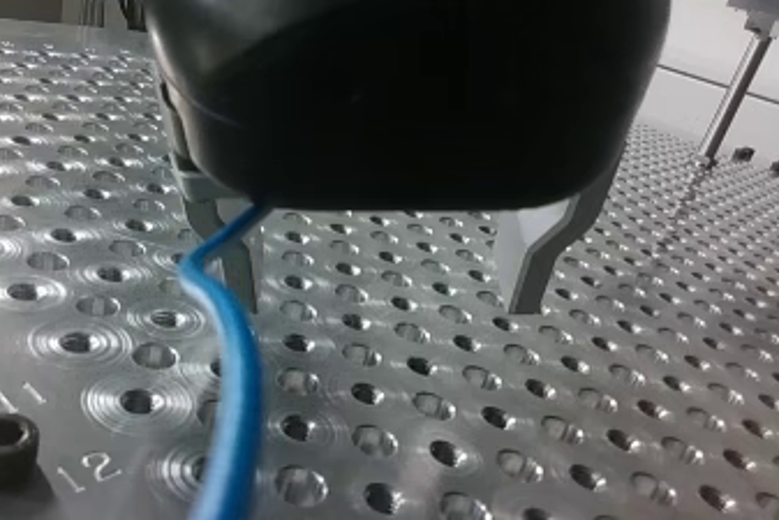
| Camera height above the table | 80 mm. |
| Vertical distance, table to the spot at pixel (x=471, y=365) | 0 mm. |
